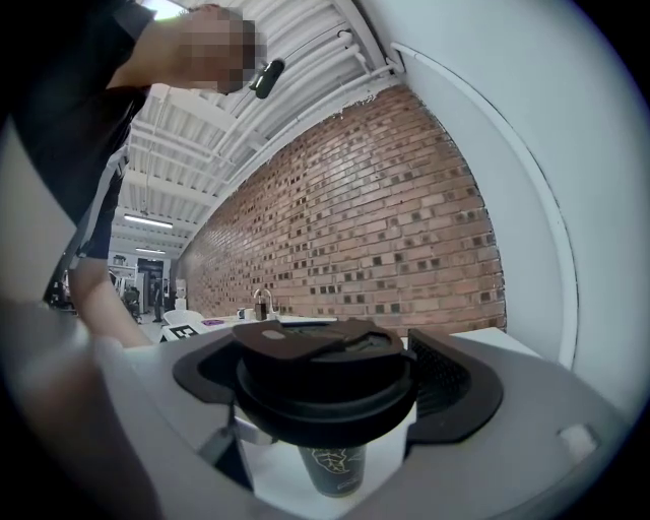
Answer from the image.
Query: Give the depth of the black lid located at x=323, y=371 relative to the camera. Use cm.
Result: Its depth is about 7.6cm.
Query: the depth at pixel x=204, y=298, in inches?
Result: Somewhere near 84.4in.
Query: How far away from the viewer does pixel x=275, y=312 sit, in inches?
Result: Roughly 40.4in.
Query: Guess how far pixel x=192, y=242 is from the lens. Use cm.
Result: It's about 322.5cm away.
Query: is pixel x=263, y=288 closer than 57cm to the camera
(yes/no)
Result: no
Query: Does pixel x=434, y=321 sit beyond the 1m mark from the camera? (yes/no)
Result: no
